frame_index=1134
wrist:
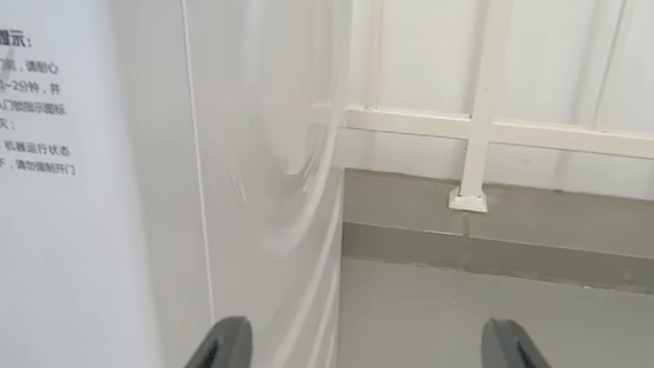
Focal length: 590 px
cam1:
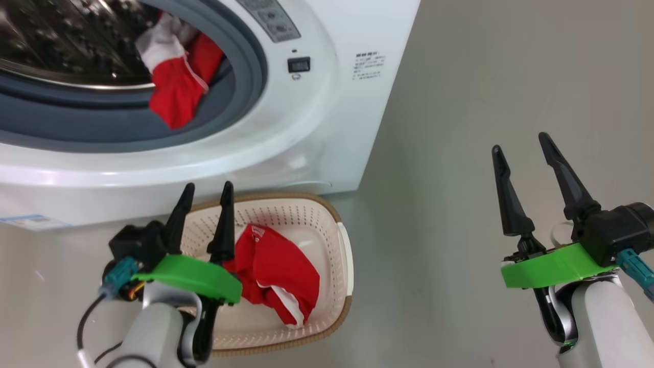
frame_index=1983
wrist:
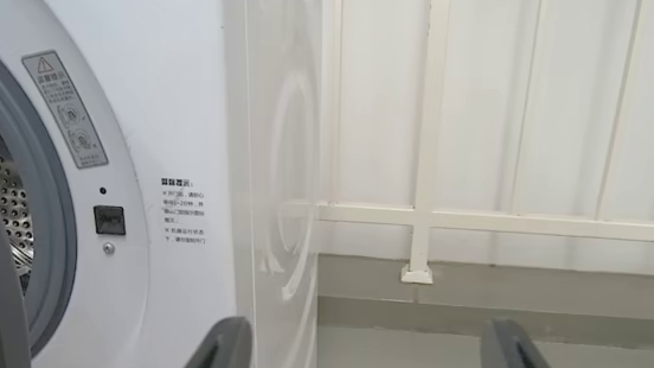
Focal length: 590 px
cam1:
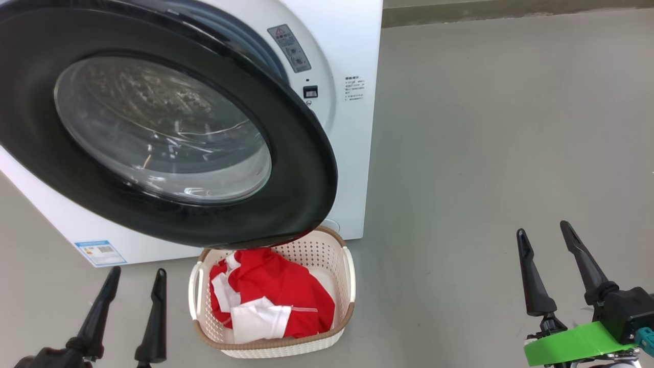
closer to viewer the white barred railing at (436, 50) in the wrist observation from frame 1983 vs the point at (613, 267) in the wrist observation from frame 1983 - The white barred railing at (436, 50) in the wrist observation from frame 1983.
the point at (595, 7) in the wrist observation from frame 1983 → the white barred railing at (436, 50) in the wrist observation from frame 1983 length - 410 mm.
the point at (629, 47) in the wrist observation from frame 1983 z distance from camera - 1284 mm.
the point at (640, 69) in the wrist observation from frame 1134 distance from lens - 1172 mm.
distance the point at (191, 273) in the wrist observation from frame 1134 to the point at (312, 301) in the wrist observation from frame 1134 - 314 mm.
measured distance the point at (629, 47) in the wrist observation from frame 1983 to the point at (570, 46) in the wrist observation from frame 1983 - 148 mm.
